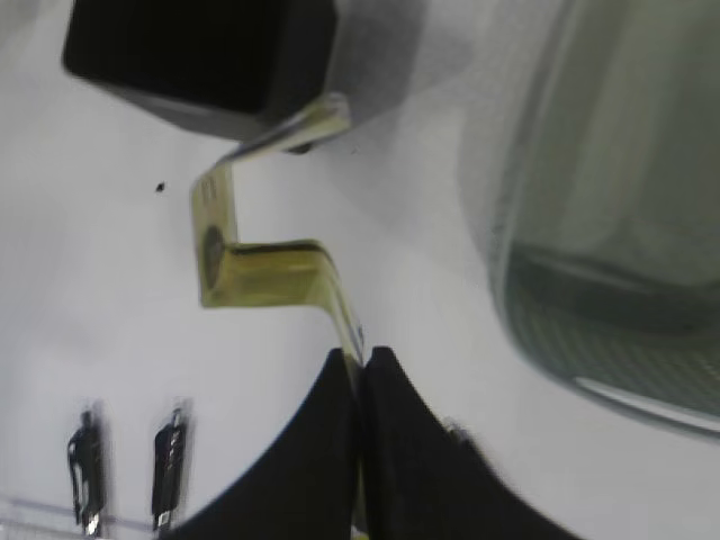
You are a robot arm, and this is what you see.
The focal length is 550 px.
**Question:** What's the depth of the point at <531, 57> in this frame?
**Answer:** Estimated at 27.5 centimeters.

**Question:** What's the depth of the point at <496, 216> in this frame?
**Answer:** Estimated at 28.1 centimeters.

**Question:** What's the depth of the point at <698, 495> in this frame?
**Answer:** Estimated at 28.1 centimeters.

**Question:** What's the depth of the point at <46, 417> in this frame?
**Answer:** Estimated at 30.6 centimeters.

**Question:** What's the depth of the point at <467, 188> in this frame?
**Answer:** Estimated at 28.1 centimeters.

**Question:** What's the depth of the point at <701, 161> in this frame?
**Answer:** Estimated at 27.1 centimeters.

